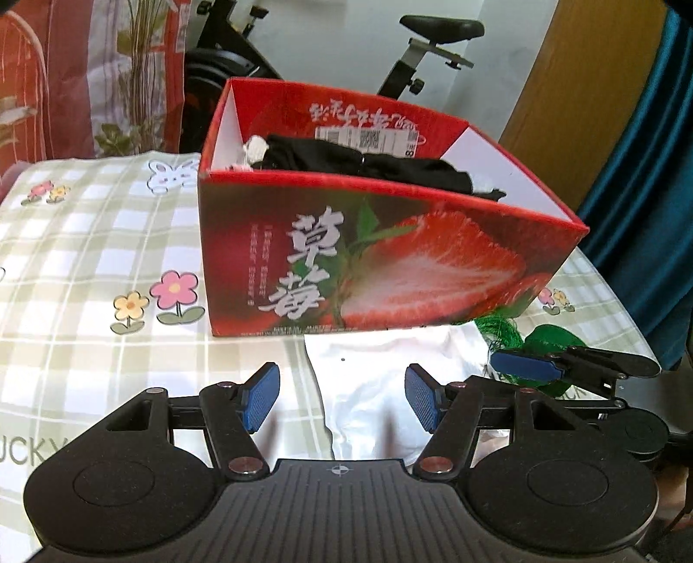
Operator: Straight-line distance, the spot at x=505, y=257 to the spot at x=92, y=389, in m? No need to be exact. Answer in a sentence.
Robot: The vector from the spot at x=505, y=257 to the spot at x=92, y=389 has a length of 0.31 m.
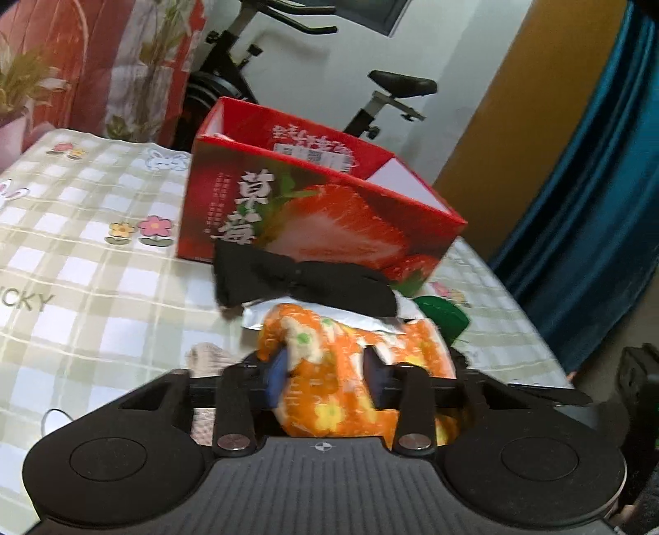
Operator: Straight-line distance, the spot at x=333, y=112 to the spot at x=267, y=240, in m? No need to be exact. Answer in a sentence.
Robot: The vector from the spot at x=333, y=112 to the spot at x=267, y=240 has a length of 1.16 m.
